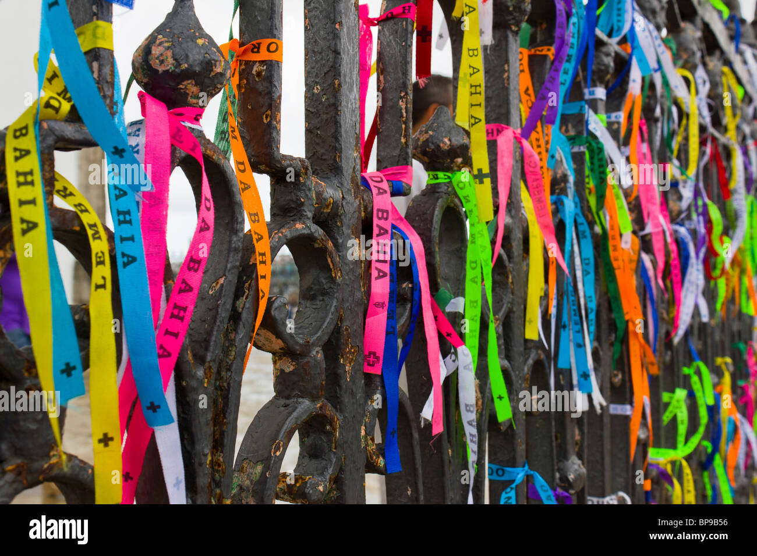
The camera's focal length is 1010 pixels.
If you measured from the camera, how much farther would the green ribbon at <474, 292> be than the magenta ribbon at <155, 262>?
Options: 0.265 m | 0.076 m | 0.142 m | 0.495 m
0.265 m

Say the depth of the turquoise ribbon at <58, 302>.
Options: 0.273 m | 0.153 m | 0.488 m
0.488 m

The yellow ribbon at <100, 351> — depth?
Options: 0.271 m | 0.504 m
0.504 m

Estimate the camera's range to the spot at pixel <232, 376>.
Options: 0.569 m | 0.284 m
0.569 m

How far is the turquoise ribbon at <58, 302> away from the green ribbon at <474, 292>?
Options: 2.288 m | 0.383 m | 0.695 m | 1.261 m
0.383 m

